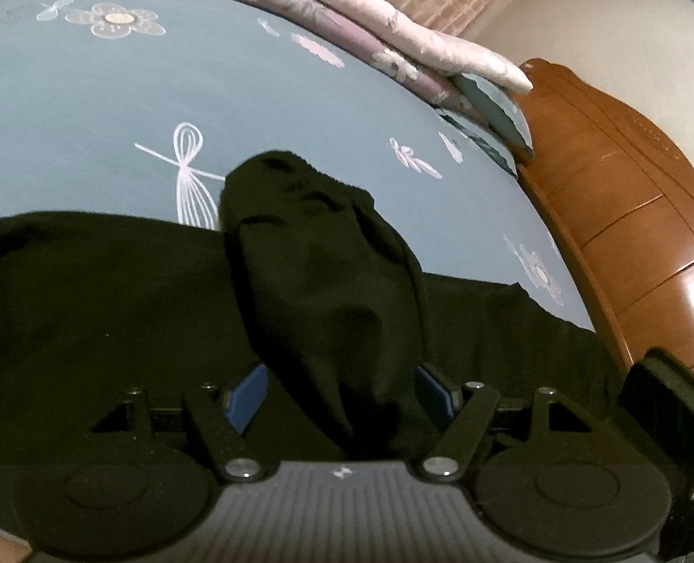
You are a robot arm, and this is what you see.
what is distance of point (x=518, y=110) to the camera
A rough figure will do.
102 cm

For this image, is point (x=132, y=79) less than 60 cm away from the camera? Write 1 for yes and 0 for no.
1

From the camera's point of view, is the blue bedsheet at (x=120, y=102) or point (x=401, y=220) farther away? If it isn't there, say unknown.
point (x=401, y=220)

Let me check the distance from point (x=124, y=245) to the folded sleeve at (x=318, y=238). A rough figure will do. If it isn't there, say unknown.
12 cm

